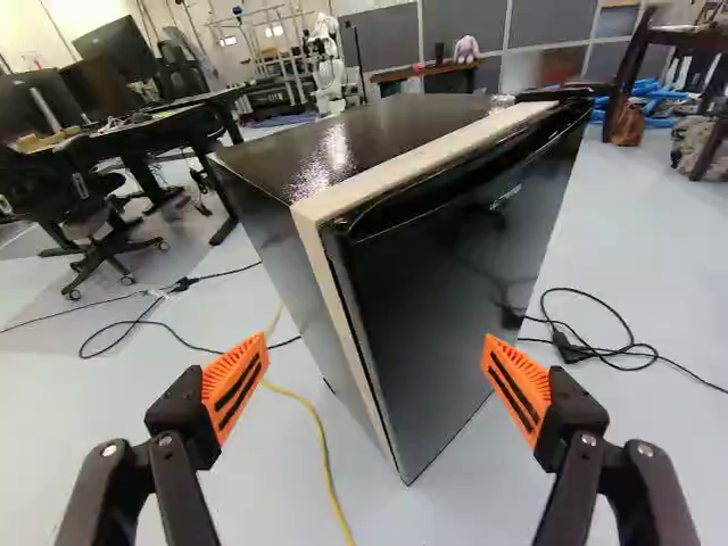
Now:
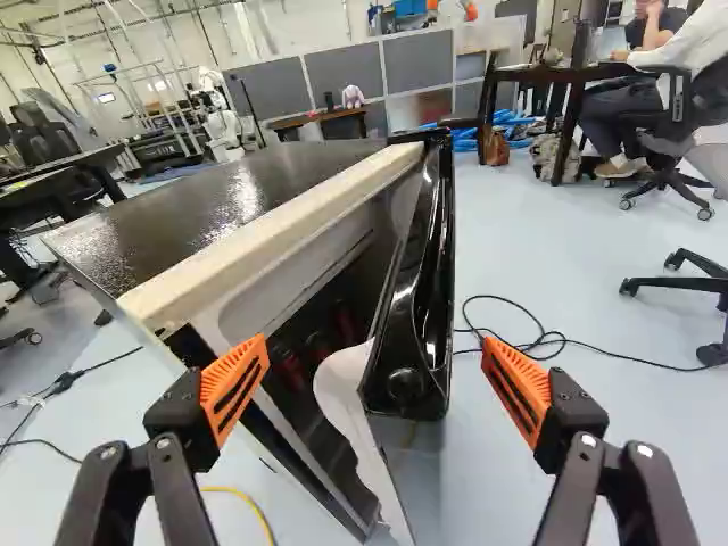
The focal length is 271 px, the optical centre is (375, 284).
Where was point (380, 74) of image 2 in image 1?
[503, 24]
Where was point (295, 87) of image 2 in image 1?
[407, 36]
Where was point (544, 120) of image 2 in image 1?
[698, 97]
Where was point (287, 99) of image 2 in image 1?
[396, 49]
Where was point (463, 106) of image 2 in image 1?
[597, 69]
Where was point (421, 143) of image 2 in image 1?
[555, 103]
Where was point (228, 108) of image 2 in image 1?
[338, 57]
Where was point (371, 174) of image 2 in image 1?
[500, 131]
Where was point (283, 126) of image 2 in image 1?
[386, 80]
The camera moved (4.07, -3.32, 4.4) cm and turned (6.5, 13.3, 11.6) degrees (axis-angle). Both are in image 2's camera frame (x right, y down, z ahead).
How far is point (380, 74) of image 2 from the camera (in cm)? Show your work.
Match in image 1: (503, 24)
Lens distortion: too large to triangulate
Depth ≈ 303.4 cm
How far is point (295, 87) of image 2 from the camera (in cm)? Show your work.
Match in image 1: (407, 36)
Lens distortion: small
Corrected for the turn = (407, 36) rotated by (-6.5, -13.3, -11.6) degrees = (300, 88)
Parallax in x = 300 - 295 = 5 px, too small to triangulate
Depth ≈ 284.4 cm
